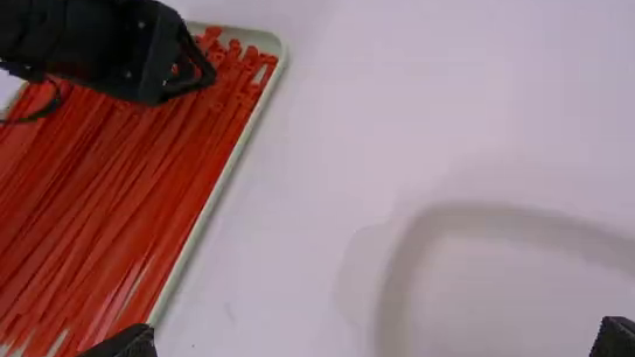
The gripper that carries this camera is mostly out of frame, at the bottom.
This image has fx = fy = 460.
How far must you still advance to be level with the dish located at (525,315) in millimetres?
160
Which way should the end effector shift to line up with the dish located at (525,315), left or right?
right
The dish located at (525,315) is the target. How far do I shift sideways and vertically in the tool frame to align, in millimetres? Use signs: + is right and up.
[97, -138]
